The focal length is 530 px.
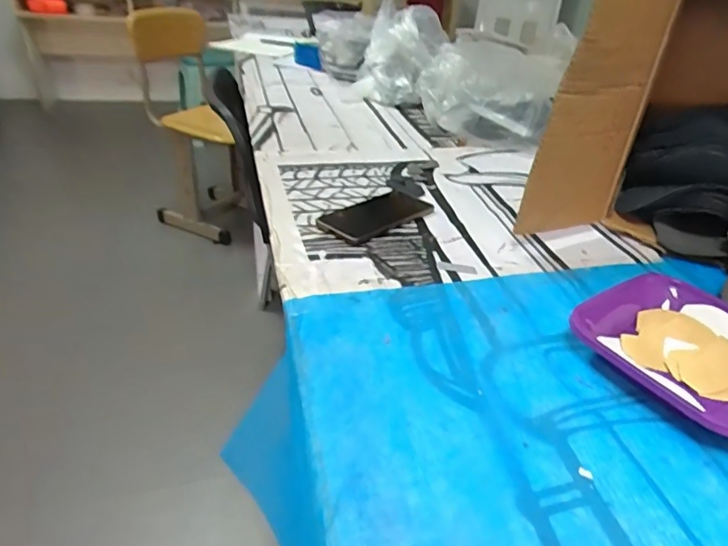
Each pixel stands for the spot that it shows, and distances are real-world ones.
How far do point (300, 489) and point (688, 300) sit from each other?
1.542ft

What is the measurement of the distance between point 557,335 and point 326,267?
0.870ft

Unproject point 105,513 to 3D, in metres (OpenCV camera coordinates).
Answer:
(-0.616, 0.576, 1.313)

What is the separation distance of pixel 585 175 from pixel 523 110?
429mm

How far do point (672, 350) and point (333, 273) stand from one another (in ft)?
1.195

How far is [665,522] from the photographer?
1.177ft

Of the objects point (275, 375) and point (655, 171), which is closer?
point (275, 375)

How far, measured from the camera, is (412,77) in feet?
4.079

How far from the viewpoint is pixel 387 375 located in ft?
1.534

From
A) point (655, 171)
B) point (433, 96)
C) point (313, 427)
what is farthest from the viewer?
point (433, 96)

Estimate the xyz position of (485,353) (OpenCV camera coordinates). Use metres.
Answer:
(0.117, 0.077, 0.496)

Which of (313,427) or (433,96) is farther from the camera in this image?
(433,96)

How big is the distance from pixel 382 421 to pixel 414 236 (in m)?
0.314

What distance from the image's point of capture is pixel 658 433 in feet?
1.399

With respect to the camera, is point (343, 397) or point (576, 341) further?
point (576, 341)

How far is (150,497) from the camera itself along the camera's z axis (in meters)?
1.329

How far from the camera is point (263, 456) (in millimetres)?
604

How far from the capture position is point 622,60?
0.583 m

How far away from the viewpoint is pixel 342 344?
1.630ft

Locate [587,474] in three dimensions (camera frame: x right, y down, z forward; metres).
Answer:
(0.170, 0.153, 0.389)

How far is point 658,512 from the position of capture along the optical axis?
1.197ft

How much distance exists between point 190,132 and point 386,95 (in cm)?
108.1

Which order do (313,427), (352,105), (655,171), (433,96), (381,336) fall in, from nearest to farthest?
(313,427), (381,336), (655,171), (433,96), (352,105)
